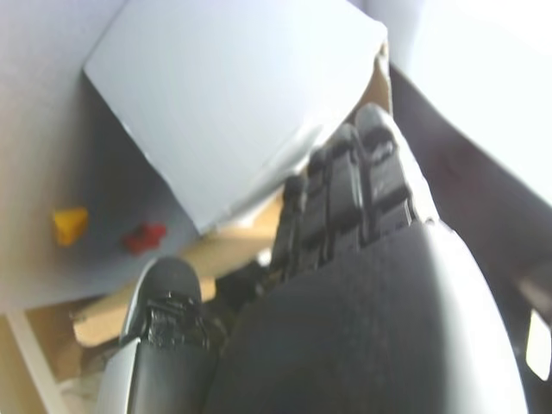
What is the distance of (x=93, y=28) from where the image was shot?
193mm

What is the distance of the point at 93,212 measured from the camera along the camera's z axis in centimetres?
33.2

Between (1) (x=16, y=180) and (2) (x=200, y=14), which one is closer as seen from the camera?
(2) (x=200, y=14)

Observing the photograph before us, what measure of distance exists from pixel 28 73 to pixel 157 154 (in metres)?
0.115

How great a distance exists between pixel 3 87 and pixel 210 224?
176 millimetres

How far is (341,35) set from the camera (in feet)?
0.458

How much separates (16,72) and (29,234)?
0.186 m

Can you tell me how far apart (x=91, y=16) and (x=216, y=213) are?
0.544ft

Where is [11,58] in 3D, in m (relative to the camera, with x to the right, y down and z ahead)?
(-0.183, -0.105, 0.176)

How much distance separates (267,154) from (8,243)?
12.50 inches

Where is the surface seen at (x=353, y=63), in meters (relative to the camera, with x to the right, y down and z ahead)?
(0.028, -0.076, 0.137)

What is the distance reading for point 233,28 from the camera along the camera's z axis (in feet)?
0.530

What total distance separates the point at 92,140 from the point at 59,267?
21.3 centimetres

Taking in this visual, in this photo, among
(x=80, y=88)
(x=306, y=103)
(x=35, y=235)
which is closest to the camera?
(x=306, y=103)

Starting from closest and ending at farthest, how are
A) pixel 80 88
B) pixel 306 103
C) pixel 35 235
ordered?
pixel 306 103, pixel 80 88, pixel 35 235

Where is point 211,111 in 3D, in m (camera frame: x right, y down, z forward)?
(-0.048, -0.062, 0.163)

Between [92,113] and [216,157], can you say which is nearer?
[216,157]

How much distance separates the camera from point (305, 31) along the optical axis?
146mm

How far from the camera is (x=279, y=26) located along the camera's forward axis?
15.1cm

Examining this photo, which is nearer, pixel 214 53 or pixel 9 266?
pixel 214 53

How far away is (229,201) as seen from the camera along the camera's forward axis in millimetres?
158

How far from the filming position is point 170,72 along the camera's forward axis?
17.6cm

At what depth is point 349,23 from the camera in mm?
139
